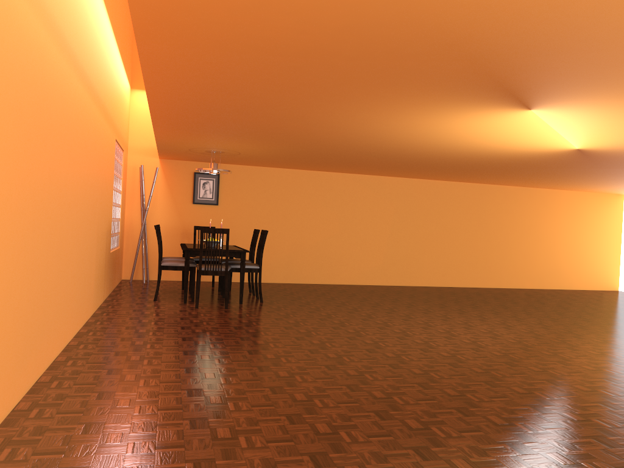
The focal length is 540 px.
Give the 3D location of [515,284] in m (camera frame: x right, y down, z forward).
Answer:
(3.44, 0.85, 9.11)

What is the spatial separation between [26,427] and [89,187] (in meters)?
2.41

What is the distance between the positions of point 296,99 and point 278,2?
1581mm

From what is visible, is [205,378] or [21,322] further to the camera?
[205,378]

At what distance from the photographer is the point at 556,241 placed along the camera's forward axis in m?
9.29

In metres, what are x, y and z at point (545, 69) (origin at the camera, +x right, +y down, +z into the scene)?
(1.19, -0.84, 2.76)

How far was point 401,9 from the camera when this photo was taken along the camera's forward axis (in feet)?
6.89

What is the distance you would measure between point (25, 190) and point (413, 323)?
3651 mm

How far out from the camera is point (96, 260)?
481 centimetres

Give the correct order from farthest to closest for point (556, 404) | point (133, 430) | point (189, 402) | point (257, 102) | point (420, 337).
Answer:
point (420, 337), point (257, 102), point (556, 404), point (189, 402), point (133, 430)

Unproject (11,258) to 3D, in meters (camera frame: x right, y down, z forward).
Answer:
(-1.23, 0.10, 2.22)

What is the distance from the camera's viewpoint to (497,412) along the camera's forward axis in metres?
2.62

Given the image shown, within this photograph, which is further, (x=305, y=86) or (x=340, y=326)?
(x=340, y=326)

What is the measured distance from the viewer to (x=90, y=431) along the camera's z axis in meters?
2.15

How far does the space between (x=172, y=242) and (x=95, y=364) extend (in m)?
4.66

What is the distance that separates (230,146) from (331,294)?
7.58ft

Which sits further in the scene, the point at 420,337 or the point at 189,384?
the point at 420,337

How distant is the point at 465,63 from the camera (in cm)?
271

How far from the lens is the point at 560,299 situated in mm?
7759

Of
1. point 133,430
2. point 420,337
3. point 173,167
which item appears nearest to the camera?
point 133,430

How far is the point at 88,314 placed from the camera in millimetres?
4441

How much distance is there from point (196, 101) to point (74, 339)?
187 cm

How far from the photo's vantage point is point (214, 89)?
138 inches
